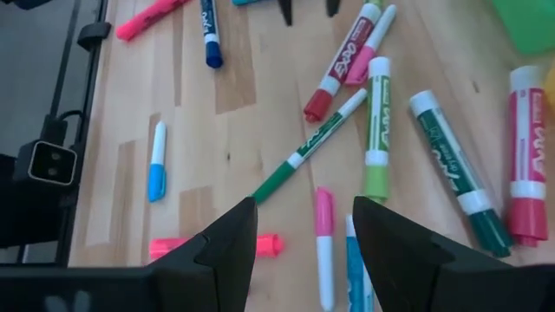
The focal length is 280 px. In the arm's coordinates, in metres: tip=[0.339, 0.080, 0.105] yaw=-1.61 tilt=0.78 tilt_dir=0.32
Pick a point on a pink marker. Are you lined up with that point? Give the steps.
Pink marker: pixel (323, 234)
Going straight down, the gripper lands at: (343, 235)
Gap right in the picture ≈ -0.014 m
Gap up in the picture ≈ -0.001 m
Picture right, in the arm's axes = (cos(yaw), sin(yaw)) = (cos(-1.61), sin(-1.61)) = (-0.039, -0.999)
Picture up, in the arm's axes = (-sin(yaw), cos(yaw)) = (0.999, -0.039)
Move = gap right · picture right + gap up · picture up = -0.014 · (-0.039, -0.999) + (-0.001) · (0.999, -0.039) = (0.000, 0.014) m
New position = tip + move = (0.339, 0.080) + (0.000, 0.014) = (0.339, 0.094) m
Length of the move = √(0.000² + 0.014²) = 0.014 m
Lined up (within 0.02 m)? 0.014 < 0.02, so yes
